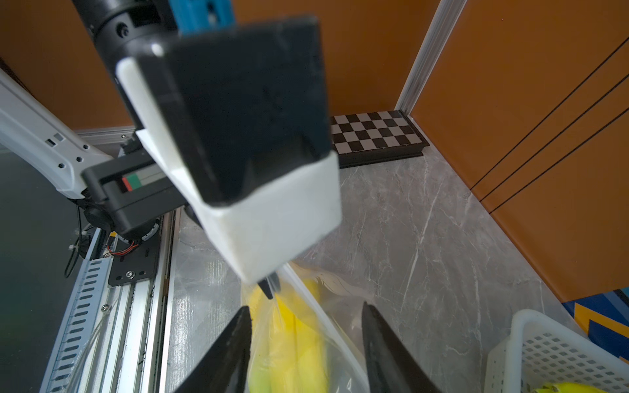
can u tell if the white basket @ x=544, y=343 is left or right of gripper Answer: I'd say right.
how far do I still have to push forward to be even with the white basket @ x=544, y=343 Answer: 13 centimeters more.
